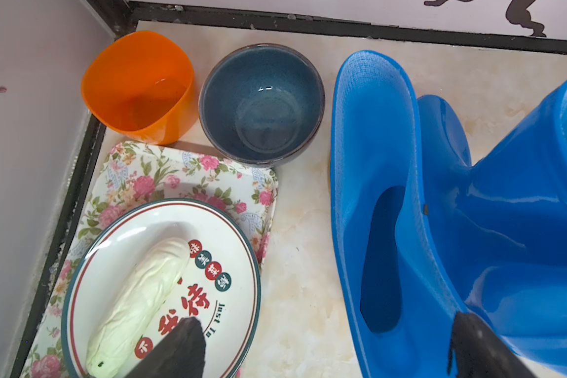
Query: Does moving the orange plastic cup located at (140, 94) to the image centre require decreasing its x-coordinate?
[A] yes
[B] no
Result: B
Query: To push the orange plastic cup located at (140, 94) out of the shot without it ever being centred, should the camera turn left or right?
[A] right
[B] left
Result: A
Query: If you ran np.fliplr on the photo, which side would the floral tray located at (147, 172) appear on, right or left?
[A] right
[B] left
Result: A
